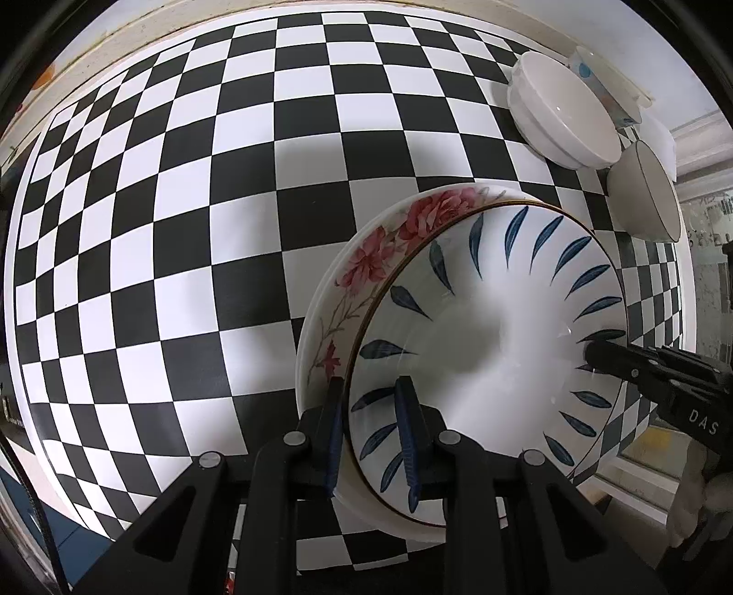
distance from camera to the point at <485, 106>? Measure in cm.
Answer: 19.7 centimetres
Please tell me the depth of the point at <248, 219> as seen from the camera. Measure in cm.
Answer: 16.2 centimetres
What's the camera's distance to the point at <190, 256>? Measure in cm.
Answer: 15.5 centimetres
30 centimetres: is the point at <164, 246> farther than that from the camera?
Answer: No
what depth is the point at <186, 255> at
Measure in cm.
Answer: 15.5 centimetres
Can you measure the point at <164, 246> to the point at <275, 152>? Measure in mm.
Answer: 100 millimetres
